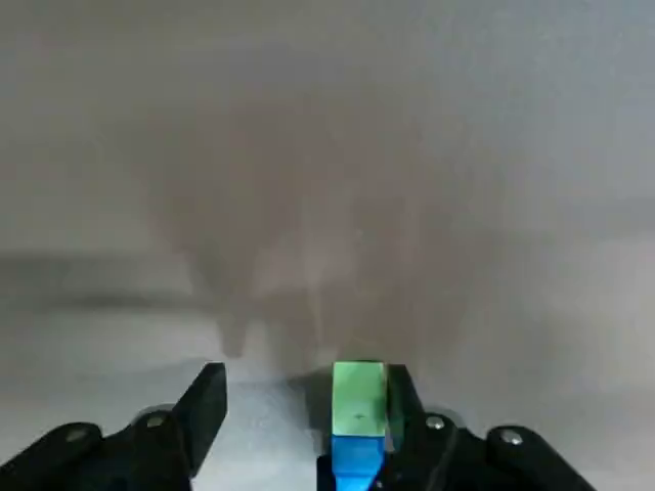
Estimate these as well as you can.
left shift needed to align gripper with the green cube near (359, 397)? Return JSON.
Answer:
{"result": false}
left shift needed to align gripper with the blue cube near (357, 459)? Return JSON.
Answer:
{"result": false}
